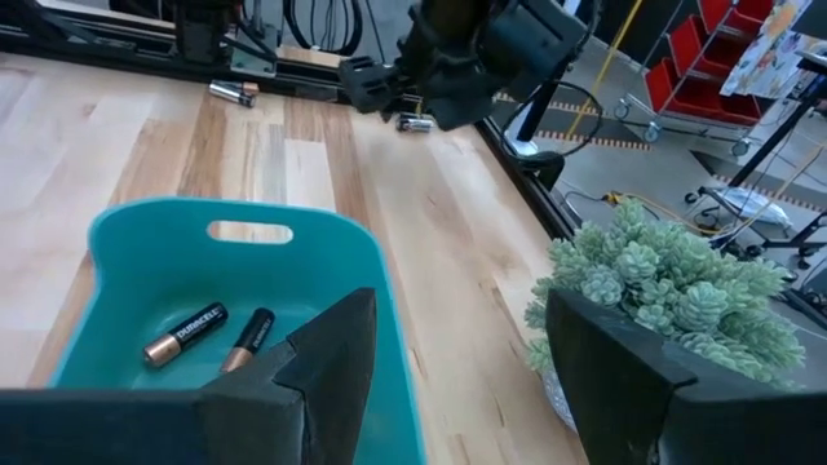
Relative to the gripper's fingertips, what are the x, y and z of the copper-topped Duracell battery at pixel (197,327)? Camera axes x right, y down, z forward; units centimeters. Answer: (-14.1, 3.6, 13.4)
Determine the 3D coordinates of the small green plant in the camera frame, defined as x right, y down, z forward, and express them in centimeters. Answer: (11.5, 1.8, 21.5)
